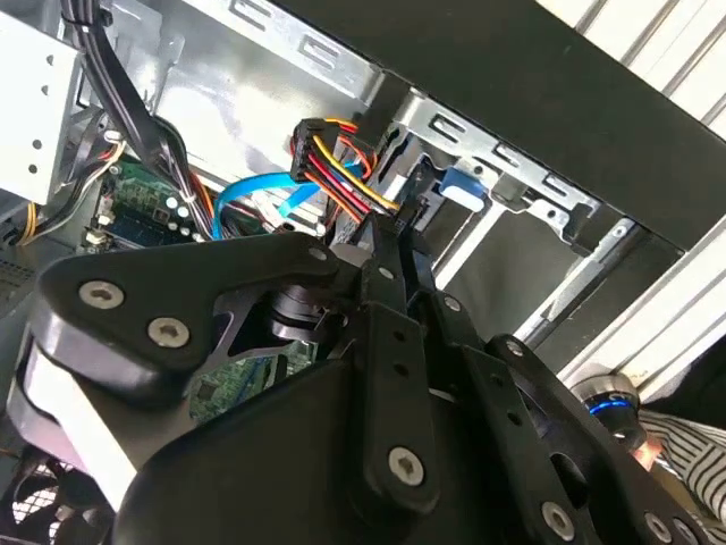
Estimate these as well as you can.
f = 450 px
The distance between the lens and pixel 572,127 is 14.2 centimetres.
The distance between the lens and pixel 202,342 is 7.2 centimetres.
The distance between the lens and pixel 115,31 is 22.8 centimetres.
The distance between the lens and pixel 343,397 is 8.0 centimetres.
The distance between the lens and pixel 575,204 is 16.9 centimetres.
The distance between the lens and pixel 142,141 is 19.9 centimetres.
